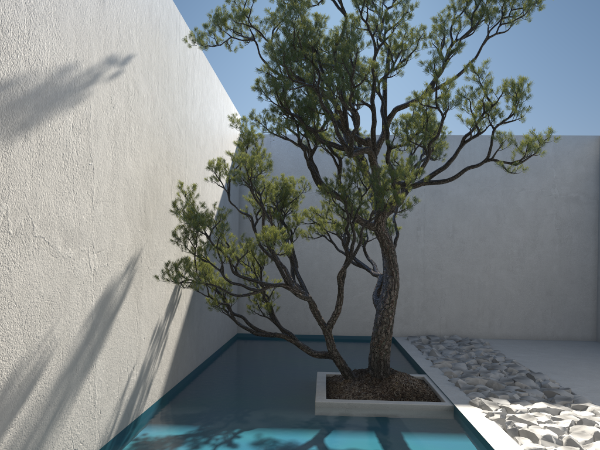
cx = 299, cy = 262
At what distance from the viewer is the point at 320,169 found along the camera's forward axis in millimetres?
7114

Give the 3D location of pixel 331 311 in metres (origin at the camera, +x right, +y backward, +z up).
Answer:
(0.43, -7.12, -0.67)

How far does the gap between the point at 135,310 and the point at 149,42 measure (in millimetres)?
1783

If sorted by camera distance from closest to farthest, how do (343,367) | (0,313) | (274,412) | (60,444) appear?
(0,313) < (60,444) < (274,412) < (343,367)

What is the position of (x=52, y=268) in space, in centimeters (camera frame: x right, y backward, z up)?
(-108, -227, -3)

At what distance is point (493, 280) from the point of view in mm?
7009

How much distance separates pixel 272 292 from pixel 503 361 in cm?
260

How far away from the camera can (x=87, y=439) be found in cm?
263

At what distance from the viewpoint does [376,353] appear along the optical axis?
4.10m

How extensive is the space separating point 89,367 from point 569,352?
17.8 ft

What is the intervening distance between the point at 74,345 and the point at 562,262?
6441 mm

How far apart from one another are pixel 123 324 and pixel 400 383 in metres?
2.17

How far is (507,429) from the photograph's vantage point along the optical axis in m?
3.17

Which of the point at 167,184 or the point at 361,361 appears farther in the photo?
the point at 361,361

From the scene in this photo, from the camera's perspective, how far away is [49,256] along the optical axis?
7.35 ft

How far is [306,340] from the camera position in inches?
273

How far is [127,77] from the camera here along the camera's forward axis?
10.1ft

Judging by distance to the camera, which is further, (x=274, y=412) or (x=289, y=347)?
(x=289, y=347)

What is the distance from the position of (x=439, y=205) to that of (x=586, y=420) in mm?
4168

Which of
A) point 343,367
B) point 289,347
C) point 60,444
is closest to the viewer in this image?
point 60,444

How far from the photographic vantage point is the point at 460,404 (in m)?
3.77

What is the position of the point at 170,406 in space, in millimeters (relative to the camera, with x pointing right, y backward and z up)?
(-945, -3772, -1046)

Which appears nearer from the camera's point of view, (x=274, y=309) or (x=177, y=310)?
(x=177, y=310)
